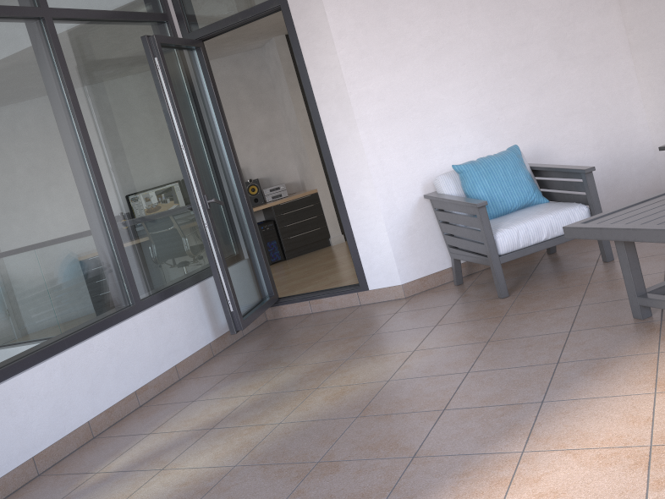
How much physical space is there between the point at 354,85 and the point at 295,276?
130 inches

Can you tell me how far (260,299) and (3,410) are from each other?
2.20 m

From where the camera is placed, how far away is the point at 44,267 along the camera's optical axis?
13.2 feet

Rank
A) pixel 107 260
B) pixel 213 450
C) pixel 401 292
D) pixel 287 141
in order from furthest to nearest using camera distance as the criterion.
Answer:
pixel 287 141 → pixel 401 292 → pixel 107 260 → pixel 213 450

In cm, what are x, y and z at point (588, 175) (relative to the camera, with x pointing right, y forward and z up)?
(155, 462, 45)

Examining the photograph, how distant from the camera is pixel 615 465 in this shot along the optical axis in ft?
7.72

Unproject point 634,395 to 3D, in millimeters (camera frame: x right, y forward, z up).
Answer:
(1091, 2791, -526)

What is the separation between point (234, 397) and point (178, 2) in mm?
2975

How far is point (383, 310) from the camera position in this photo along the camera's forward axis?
5.05 meters

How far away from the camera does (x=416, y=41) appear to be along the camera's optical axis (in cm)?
517

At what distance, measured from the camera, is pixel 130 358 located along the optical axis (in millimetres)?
4387

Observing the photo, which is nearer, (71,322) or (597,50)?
(71,322)

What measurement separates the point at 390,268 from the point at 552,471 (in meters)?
2.87

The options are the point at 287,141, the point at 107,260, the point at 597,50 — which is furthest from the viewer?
the point at 287,141

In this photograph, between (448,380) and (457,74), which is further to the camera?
(457,74)

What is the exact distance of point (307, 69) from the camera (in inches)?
201

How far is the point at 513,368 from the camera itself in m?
3.38

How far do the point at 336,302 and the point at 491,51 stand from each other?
211 centimetres

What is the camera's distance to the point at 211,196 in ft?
16.7

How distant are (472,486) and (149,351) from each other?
2.61 metres

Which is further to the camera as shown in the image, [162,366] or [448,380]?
[162,366]

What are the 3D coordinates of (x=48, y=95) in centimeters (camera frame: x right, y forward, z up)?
(-165, 426, 90)

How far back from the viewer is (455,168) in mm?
4966
